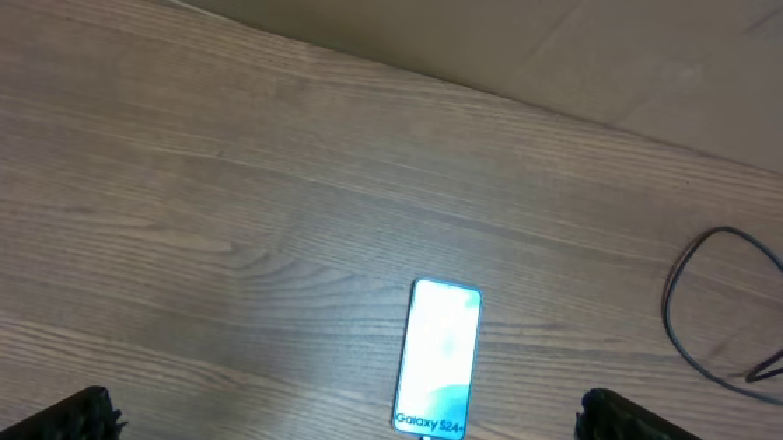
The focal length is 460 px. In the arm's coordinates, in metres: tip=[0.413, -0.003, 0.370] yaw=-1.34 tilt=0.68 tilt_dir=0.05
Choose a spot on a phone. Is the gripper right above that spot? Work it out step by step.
Phone: at (433, 398)
Going straight down, the gripper lands at: (280, 363)
Gap right in the image ≈ 0.156 m
Gap up in the image ≈ -0.034 m
Image right, in the arm's axes = (cos(yaw), sin(yaw)) = (cos(-1.34), sin(-1.34)) = (0.229, -0.973)
Image up, in the arm's axes = (-sin(yaw), cos(yaw)) = (0.973, 0.229)
Move = gap right · image right + gap up · image up = 0.156 · (0.229, -0.973) + (-0.034) · (0.973, 0.229) = (0.003, -0.160) m
Goal = tip + move = (0.413, -0.003) + (0.003, -0.160) = (0.416, -0.163) m
Distance to move = √(0.003² + (-0.160)²) = 0.160 m
Lined up (within 0.02 m)? 0.160 ≥ 0.02, so no
